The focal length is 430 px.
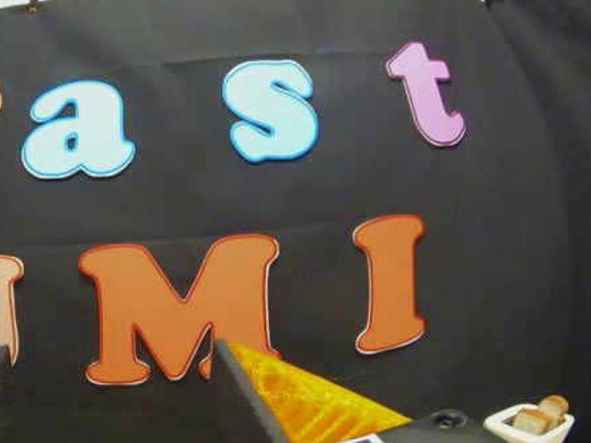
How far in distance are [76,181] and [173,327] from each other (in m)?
0.365

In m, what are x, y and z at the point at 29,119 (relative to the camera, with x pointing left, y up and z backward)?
(0.533, 0.237, -0.717)

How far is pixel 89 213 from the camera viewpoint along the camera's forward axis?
712mm

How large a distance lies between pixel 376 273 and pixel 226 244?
326 mm

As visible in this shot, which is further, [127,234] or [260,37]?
[260,37]

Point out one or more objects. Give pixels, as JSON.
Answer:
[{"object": "white chopstick holder", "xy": [529, 430]}]

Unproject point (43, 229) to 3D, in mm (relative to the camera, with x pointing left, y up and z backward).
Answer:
(459, -27, -685)

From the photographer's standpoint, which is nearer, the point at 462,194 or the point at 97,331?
the point at 97,331

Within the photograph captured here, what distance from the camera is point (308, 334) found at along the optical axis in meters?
0.801

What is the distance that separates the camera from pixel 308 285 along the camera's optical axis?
0.816 metres

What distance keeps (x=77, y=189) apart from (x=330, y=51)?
2.212 feet

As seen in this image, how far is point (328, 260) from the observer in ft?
2.754

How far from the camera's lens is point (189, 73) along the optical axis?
81.8 centimetres

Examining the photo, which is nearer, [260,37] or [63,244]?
[63,244]

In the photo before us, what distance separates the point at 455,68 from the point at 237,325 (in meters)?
0.909

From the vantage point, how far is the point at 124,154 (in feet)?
2.458

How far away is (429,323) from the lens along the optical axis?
925 mm

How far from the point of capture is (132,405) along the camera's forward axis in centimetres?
66.7
